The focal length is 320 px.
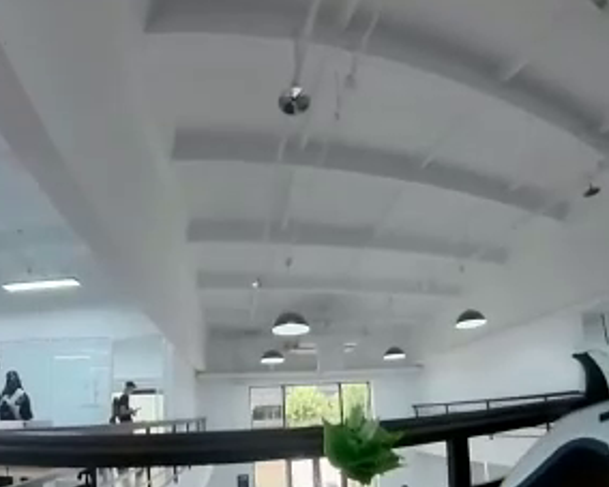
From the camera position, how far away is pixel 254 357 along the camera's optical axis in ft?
18.461

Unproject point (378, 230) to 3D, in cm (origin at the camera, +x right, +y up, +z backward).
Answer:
(110.3, 21.6, -494.0)

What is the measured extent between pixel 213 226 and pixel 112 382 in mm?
2935

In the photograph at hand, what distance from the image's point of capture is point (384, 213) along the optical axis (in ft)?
14.958

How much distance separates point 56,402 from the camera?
3975 mm

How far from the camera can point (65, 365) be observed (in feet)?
14.148

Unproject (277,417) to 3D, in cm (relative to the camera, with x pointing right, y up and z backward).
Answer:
(-50.6, -305.2, -515.9)

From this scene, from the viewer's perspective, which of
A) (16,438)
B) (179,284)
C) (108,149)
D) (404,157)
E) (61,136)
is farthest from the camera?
(179,284)

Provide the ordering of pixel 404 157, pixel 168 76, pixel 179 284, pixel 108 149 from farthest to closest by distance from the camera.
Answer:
pixel 179 284 → pixel 404 157 → pixel 168 76 → pixel 108 149

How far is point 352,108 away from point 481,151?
156.5 centimetres

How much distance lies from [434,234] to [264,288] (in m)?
2.852

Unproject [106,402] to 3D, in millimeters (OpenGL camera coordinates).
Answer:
(-3201, -2290, -4217)

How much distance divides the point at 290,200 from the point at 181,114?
1.677 metres

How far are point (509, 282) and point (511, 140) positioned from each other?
2.872 m

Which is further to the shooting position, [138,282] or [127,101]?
[138,282]

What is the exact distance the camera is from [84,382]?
14.022ft

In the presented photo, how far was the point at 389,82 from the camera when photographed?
9.407 feet

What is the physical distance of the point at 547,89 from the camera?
2708mm

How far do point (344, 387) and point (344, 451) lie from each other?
18.985ft

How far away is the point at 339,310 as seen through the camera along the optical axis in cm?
604.0

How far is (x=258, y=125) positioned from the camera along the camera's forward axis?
10.807ft

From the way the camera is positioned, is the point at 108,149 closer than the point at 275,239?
Yes

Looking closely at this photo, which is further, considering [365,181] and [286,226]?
[286,226]
